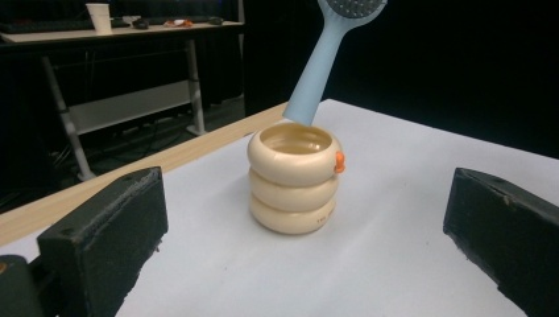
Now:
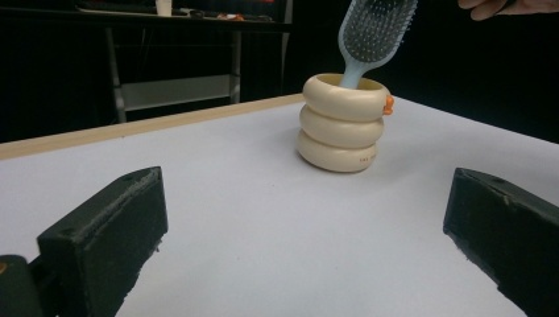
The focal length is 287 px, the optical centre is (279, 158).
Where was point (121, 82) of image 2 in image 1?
[68, 105]
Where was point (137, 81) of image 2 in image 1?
[87, 100]
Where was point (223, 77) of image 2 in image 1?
[181, 83]
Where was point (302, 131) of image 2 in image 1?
[253, 191]
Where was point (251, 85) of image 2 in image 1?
[212, 87]
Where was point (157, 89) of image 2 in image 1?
[110, 106]
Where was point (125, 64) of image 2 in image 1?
[70, 84]
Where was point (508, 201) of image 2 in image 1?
on the gripper
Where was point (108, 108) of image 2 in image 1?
[58, 137]
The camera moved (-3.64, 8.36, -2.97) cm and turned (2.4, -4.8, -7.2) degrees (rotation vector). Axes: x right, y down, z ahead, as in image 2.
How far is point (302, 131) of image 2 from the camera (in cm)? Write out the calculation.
Match in image 1: (253, 191)
Lens distortion: small
With the camera's turn undone = (253, 191) rotated by (-2.4, 4.8, 7.2) degrees = (272, 201)
Parallax in y = 201 - 131 = 70 px
Pixels from centre = 201 - 158 = 43 px
Depth = (focal length * move down - pixels from centre * move ahead) / parallax = (287 * 8.36 - 43 * (-2.97)) / 70 = (2399.32 - (-127.71)) / 70 = 2527.03 / 70 = 36.1 cm
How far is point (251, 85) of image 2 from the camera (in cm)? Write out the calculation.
Match in image 1: (212, 87)
Lens distortion: small
With the camera's turn undone = (212, 87) rotated by (-2.4, 4.8, 7.2) degrees = (246, 94)
Parallax in y = 94 - 85 = 9 px, too small to triangulate
Depth by eye ~ 215.4 cm
